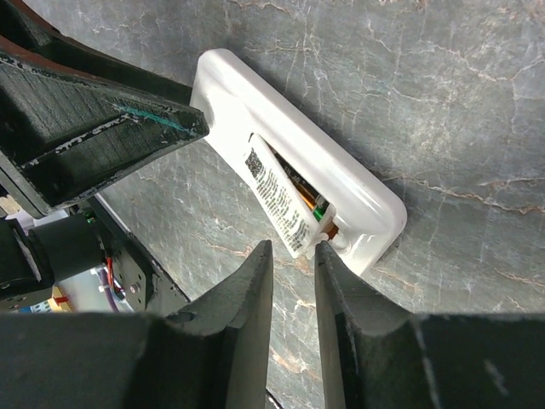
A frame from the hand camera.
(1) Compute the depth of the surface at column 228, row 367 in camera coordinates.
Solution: 5.3 centimetres
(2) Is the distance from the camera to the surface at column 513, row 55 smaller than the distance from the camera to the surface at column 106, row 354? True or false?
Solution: False
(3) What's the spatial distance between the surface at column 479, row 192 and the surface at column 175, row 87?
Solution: 16.7 centimetres
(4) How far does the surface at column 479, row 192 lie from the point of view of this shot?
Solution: 12.6 centimetres
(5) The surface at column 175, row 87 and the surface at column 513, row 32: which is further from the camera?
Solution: The surface at column 175, row 87
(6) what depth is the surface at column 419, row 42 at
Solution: 12.5 centimetres
